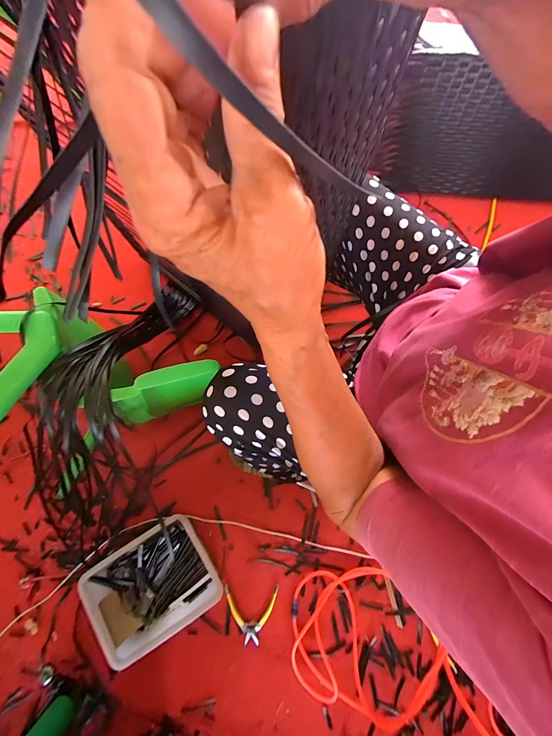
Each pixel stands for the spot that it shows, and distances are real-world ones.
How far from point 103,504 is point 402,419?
770 mm

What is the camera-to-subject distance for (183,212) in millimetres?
97

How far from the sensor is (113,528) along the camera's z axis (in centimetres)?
70.8

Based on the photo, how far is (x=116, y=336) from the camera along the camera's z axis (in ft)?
1.918

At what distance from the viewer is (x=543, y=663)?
123 millimetres

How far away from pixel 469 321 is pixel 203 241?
0.220 meters

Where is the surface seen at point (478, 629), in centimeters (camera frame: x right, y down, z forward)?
(10.5, 13.5, 14.8)

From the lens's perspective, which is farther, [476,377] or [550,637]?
[476,377]

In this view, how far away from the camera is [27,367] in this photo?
1.577 ft

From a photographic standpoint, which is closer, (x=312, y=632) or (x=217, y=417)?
(x=217, y=417)

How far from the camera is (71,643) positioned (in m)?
0.673

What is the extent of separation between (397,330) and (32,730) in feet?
3.488

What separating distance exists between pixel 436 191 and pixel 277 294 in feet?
3.517

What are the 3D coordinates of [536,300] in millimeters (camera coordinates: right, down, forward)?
(171, -44, 188)

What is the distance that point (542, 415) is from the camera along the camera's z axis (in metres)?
0.153

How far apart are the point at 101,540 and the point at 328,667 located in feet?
1.983

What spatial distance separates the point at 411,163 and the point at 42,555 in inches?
57.98

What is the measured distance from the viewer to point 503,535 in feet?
0.487

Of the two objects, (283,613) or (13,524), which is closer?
(13,524)

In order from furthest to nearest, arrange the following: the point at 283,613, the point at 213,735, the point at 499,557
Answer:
the point at 283,613, the point at 213,735, the point at 499,557

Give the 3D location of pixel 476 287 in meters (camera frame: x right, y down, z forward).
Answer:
(0.207, -0.083, 0.297)

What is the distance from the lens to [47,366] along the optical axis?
494 mm

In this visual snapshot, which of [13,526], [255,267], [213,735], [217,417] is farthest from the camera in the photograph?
[13,526]
